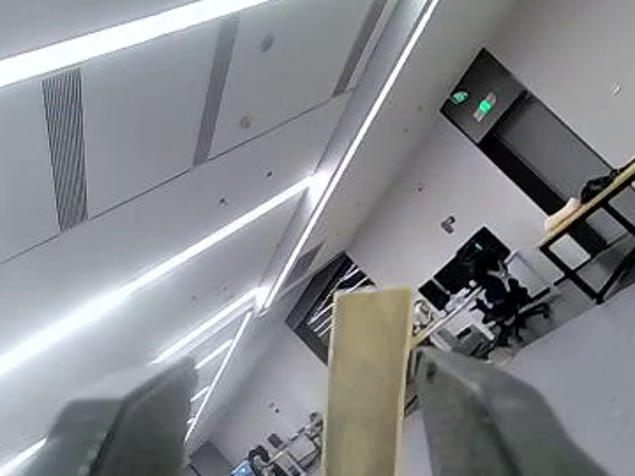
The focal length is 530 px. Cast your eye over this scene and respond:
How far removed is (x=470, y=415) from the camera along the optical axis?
72mm

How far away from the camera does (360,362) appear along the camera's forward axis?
0.12m

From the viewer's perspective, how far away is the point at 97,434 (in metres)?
0.07

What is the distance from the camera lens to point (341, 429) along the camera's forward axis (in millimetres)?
118

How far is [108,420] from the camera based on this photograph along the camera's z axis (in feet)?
0.23

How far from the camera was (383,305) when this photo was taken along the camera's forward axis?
0.407ft

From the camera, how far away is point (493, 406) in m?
0.07

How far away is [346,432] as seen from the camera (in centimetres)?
11.8
